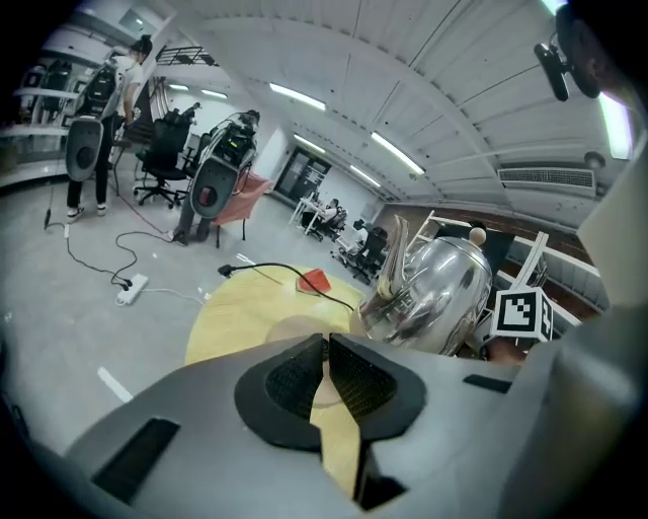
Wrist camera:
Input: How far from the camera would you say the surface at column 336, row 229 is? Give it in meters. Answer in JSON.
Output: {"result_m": 5.033}
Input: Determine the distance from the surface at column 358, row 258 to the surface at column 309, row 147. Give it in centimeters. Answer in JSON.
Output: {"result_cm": 416.9}
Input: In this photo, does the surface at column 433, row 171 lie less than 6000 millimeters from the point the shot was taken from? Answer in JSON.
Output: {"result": true}
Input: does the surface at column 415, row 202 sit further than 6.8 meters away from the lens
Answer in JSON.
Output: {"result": false}
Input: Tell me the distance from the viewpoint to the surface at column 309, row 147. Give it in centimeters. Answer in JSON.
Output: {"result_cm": 450.2}
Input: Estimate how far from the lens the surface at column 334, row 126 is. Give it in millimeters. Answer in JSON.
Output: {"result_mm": 3269}
